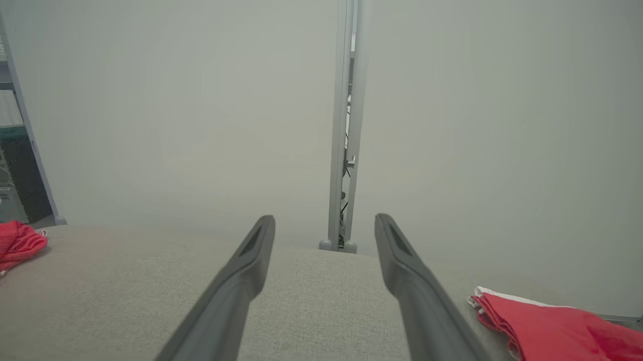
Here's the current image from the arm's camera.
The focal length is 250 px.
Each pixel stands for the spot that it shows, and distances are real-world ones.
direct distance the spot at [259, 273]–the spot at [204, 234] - 31.3 in
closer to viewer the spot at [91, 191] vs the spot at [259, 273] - The spot at [259, 273]
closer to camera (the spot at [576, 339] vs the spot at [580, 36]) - The spot at [576, 339]
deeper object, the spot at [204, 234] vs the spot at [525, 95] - The spot at [204, 234]
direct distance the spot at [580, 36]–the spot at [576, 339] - 24.7 in
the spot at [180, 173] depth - 29.0 in
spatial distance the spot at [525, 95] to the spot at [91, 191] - 49.6 in
